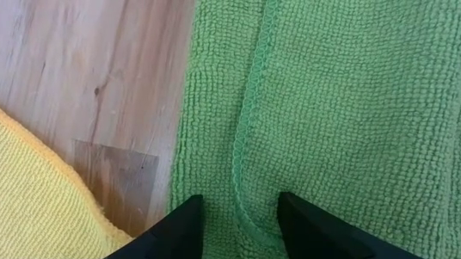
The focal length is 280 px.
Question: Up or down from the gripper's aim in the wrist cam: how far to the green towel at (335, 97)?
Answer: Up by 41 mm.

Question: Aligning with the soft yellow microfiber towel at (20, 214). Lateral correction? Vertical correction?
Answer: Left by 93 mm, down by 7 mm.

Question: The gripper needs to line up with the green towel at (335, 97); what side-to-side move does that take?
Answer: Right by 36 mm.

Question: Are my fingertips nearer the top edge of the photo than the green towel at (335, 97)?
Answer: No.

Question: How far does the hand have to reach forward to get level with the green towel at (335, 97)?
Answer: Approximately 10 mm.

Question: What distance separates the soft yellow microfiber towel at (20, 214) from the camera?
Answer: Approximately 117 mm.

